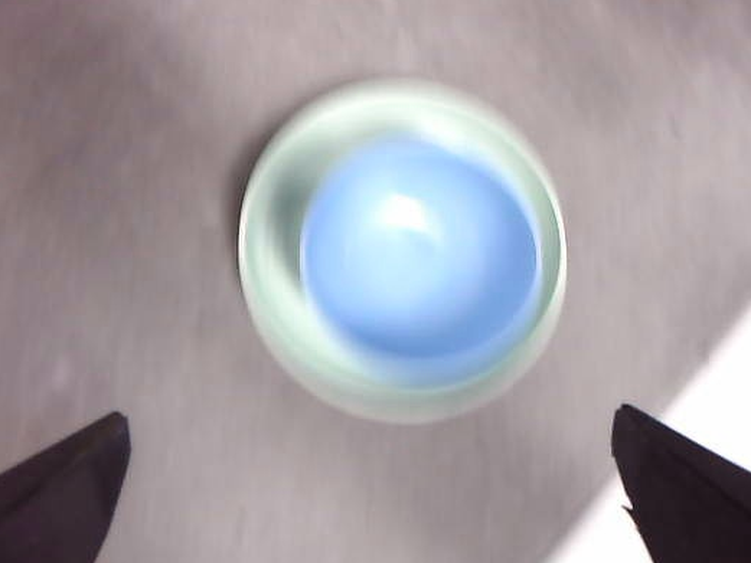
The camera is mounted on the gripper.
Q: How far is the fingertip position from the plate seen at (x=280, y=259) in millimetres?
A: 274 mm
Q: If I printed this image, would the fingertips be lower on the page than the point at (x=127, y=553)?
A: no
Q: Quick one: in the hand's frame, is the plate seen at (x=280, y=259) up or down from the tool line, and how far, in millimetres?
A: down 59 mm
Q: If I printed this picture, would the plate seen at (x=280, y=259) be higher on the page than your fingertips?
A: yes
